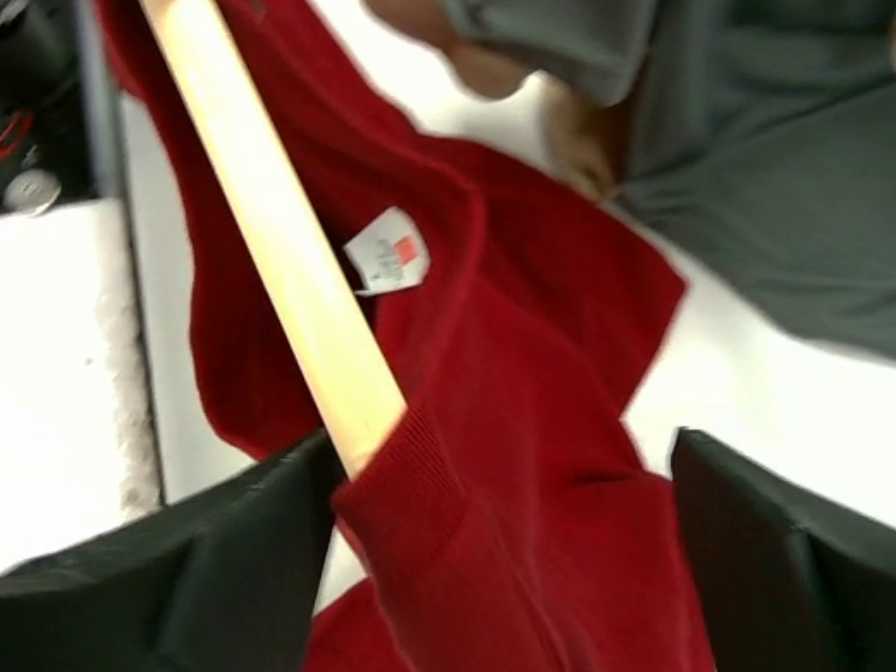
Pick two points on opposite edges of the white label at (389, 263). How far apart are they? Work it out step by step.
True size ≈ 1.8 cm
Edges: (376, 219), (398, 290)
Size in the image = √((398 − 376)² + (290 − 219)²) = 74 px
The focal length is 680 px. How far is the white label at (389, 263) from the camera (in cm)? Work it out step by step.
Depth = focal length × true size / size in the image = 680 × 1.8 / 74 = 16.5 cm
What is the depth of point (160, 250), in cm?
42.9
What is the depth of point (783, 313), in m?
0.460
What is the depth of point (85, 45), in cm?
46.0
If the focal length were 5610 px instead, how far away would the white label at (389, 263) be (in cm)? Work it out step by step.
Depth = focal length × true size / size in the image = 5610 × 1.8 / 74 = 136.5 cm
